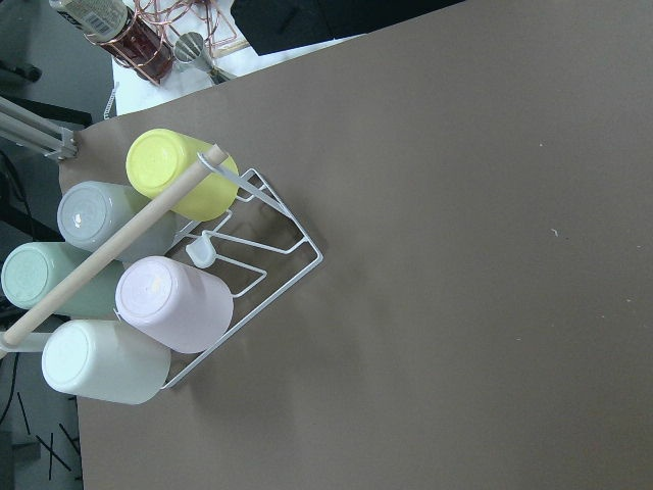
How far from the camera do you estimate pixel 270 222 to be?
518 millimetres

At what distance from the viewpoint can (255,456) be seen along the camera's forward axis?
0.48 m

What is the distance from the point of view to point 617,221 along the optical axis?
0.43m

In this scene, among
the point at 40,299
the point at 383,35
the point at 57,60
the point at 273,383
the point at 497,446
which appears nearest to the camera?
the point at 40,299

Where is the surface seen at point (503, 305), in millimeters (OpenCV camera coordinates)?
(164, 54, 443)

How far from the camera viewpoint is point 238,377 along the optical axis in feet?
1.64

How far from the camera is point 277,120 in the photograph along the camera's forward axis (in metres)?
0.54

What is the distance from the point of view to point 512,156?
463 millimetres

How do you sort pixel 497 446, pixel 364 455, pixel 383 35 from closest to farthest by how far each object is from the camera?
pixel 497 446 < pixel 364 455 < pixel 383 35

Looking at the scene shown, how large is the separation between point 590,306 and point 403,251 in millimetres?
174

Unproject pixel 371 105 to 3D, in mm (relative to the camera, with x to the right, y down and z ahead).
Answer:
(48, -153, 510)

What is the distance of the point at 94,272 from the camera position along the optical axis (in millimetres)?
364

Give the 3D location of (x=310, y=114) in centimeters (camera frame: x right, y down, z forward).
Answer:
(-1.8, -14.8, 52.8)

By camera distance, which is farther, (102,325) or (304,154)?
(304,154)

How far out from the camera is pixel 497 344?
0.44 metres

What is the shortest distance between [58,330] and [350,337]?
258 mm

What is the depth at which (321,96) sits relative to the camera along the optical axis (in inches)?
20.78

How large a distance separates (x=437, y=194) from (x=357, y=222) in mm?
85

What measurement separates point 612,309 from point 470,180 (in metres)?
0.17

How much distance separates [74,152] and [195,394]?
33.2 centimetres

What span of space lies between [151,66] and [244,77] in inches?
7.62

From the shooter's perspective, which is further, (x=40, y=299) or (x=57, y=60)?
(x=57, y=60)
